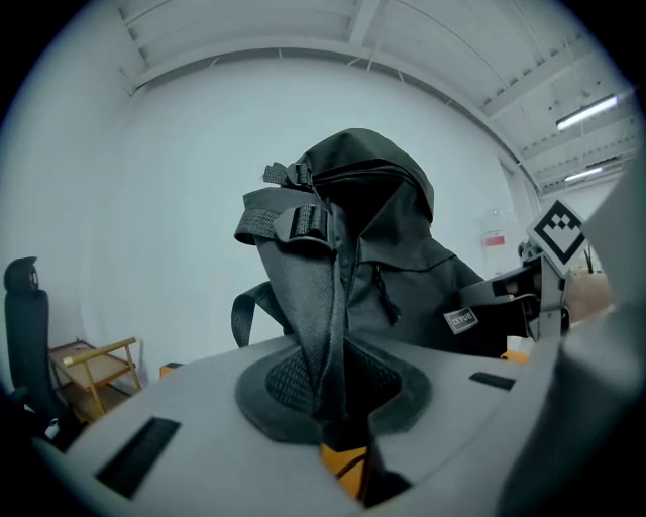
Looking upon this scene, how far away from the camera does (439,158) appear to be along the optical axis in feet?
2.497

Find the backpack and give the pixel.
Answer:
(378, 238)

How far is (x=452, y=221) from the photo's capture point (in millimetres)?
736

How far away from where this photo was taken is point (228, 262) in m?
0.510

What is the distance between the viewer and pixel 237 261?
518mm

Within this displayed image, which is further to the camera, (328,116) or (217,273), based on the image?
(328,116)

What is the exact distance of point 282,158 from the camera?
1.856 feet

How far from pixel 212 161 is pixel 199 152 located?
10.0 centimetres

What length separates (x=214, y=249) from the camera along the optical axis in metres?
0.500

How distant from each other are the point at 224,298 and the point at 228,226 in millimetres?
271

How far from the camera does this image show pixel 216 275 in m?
0.498

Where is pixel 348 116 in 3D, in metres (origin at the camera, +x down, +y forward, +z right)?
(-0.763, 0.645, 0.127)

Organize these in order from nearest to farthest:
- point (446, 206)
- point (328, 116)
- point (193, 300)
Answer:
1. point (193, 300)
2. point (328, 116)
3. point (446, 206)

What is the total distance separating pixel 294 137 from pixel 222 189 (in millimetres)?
388

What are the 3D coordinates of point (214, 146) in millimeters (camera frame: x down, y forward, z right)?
(-498, 504, -497)

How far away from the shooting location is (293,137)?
22.79 inches

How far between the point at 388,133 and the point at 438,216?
543 millimetres
